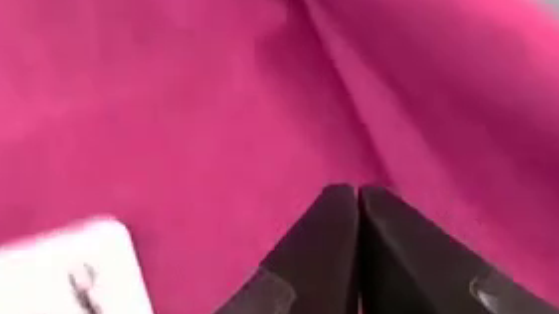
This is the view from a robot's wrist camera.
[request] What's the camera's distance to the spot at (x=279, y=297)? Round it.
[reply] About 7 centimetres.
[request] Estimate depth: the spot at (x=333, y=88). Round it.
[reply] About 19 centimetres.
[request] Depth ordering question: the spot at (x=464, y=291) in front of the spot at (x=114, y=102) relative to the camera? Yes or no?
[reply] Yes.
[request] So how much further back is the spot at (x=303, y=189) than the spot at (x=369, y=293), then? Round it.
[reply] About 8 centimetres.
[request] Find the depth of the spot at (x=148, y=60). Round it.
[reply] About 20 centimetres.
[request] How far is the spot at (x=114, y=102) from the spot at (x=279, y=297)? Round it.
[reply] About 14 centimetres.
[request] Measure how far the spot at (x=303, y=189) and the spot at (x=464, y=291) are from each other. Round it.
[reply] About 11 centimetres.
